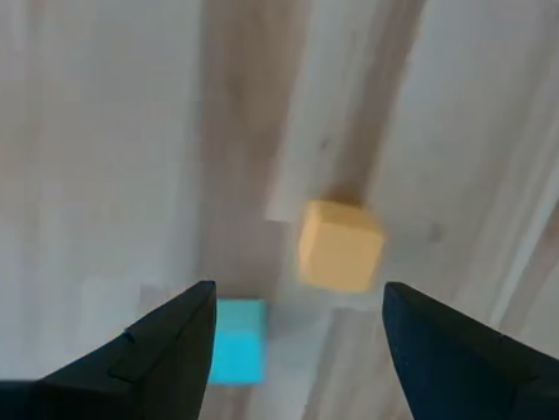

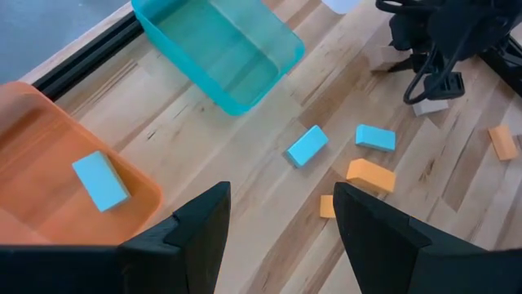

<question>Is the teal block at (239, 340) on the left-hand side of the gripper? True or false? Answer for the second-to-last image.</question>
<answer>true</answer>
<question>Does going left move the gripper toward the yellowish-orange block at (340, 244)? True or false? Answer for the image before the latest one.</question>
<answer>false</answer>
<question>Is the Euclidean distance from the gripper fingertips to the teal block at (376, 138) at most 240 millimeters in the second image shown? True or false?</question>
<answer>false</answer>
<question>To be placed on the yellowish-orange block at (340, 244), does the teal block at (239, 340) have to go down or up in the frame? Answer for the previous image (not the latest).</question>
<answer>up</answer>
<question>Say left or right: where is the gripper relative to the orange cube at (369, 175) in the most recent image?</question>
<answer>left</answer>
